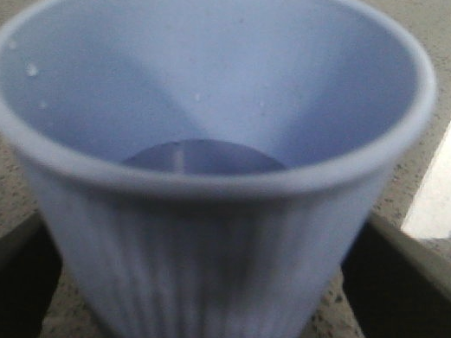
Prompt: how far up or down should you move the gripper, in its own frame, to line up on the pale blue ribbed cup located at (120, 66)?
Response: 1.8 inches up

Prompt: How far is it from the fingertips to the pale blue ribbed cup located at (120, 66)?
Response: 2.1 inches

